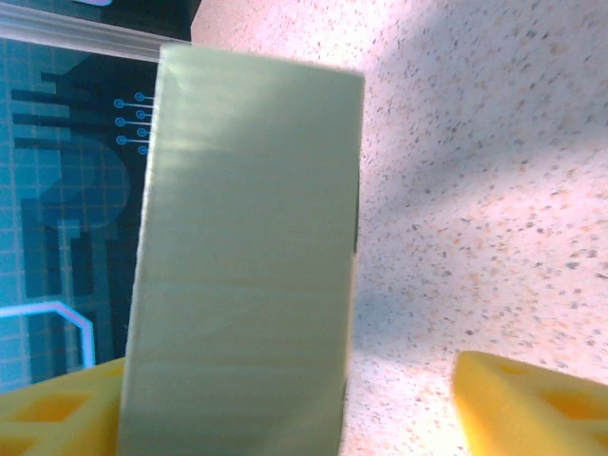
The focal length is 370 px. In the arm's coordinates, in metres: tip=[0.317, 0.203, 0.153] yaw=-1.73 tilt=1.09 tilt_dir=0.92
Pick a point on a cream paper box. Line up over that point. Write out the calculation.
Cream paper box: pixel (239, 328)
Where the gripper would land: (586, 301)
Offset right in the image: about 0.017 m, after correcting for the viewing angle (in raw pixels, the point is left of the landing spot)
Offset up in the image: about 0.018 m, after correcting for the viewing angle (in raw pixels, the point is below the landing spot)
Image right, in the arm's axes = (cos(yaw), sin(yaw)) = (cos(-1.73), sin(-1.73)) = (-0.159, -0.987)
Image up, in the arm's axes = (-sin(yaw), cos(yaw)) = (0.987, -0.159)
Move = offset right * image right + offset up * image up = 0.017 * (-0.159, -0.987) + 0.018 * (0.987, -0.159) = (0.015, -0.020) m
Goal = tip + move = (0.317, 0.203) + (0.015, -0.020) = (0.332, 0.183) m
Length of the move = sqrt(0.015^2 + (-0.020)^2) = 0.025 m
Lined up already (within 0.02 m)? 0.025 >= 0.02, so no
